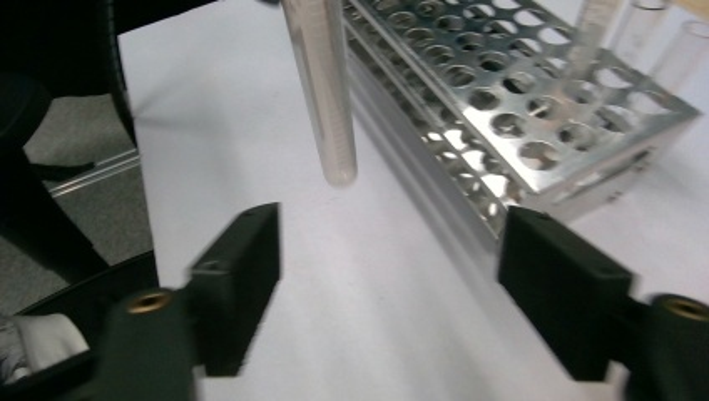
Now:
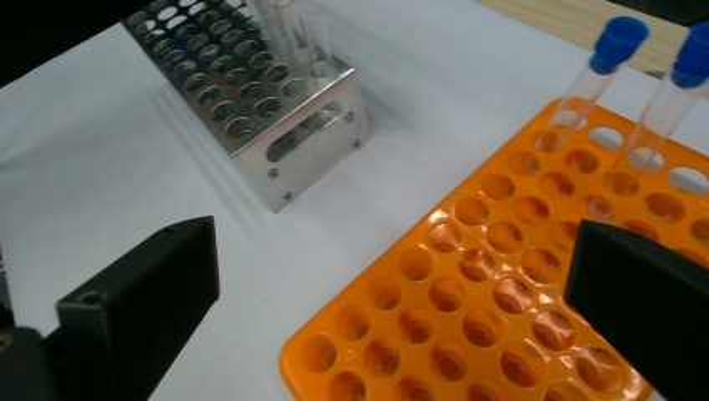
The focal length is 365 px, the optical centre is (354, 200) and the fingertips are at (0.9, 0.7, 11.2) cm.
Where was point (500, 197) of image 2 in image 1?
out of view
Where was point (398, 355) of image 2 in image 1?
out of view
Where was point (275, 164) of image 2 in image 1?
[553, 207]
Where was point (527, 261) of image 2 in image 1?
out of view
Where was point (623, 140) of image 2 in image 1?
out of view
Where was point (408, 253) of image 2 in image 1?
out of view
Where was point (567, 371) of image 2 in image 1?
out of view
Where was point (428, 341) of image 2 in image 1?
out of view
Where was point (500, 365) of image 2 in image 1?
out of view
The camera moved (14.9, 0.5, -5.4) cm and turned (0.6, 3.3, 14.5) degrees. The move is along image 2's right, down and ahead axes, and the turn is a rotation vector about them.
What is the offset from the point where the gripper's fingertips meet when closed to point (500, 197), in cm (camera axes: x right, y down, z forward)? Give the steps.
Match in image 1: out of view, so can't triangulate
Depth ≈ 21.0 cm
Right of the camera = (x - centre x) × depth / focal length = (500 - 354) × 21.0 / 365 = 8.4 cm
Down from the camera = (y - centre y) × depth / focal length = (197 - 200) × 21.0 / 365 = -0.2 cm
Offset = (right, down, depth) - fingertips = (8.4, -0.2, 21.0) - (0.9, 0.7, 11.2) = (7.5, -0.9, 9.8) cm
Is that point where the fingertips would close? no
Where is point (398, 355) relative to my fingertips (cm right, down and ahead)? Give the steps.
Match in image 1: out of view, so can't triangulate
Depth ≈ 17.7 cm
Right of the camera = (x - centre x) × depth / focal length = (398 - 354) × 17.7 / 365 = 2.1 cm
Down from the camera = (y - centre y) × depth / focal length = (355 - 200) × 17.7 / 365 = 7.5 cm
Offset = (right, down, depth) - fingertips = (2.1, 7.5, 17.7) - (0.9, 0.7, 11.2) = (1.2, 6.8, 6.5) cm
Is that point where the fingertips would close? no
